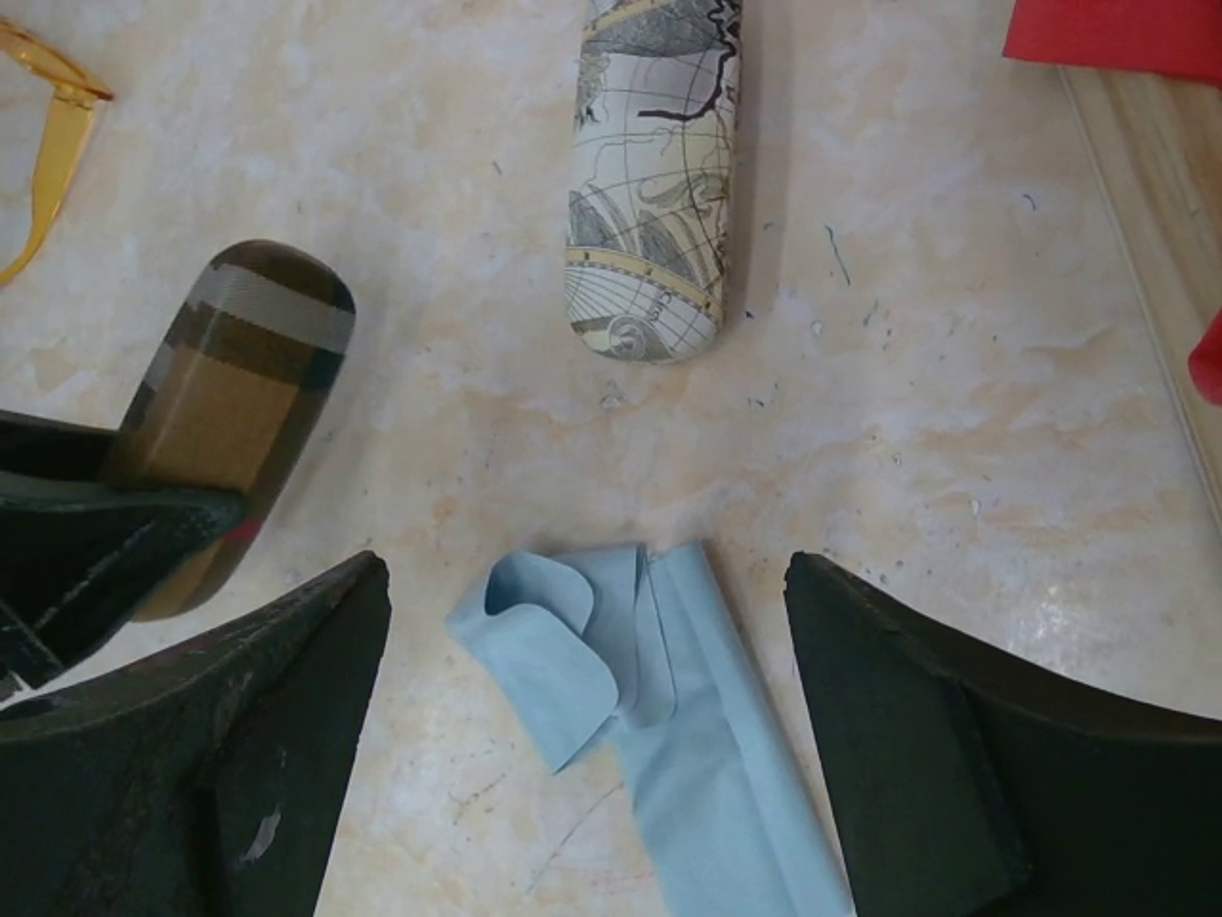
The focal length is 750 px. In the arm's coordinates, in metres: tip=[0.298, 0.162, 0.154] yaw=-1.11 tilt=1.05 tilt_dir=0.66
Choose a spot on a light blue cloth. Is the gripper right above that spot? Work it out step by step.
Light blue cloth: pixel (608, 644)
Spot straight below the gripper: (713, 571)
Error right in the picture: about -0.041 m
Error up in the picture: about -0.028 m
Picture right, in the arm's axes = (cos(yaw), sin(yaw)) = (cos(-1.11), sin(-1.11)) = (0.445, -0.896)
Picture up, in the arm's axes = (-sin(yaw), cos(yaw)) = (0.896, 0.445)
Move = error right * picture right + error up * picture up = -0.041 * (0.445, -0.896) + (-0.028) * (0.896, 0.445) = (-0.043, 0.024) m
Target = tip + move = (0.298, 0.162) + (-0.043, 0.024) = (0.255, 0.186) m
Distance to move = sqrt((-0.043)^2 + 0.024^2) = 0.049 m
Lined up (within 0.02 m)? 0.049 >= 0.02, so no
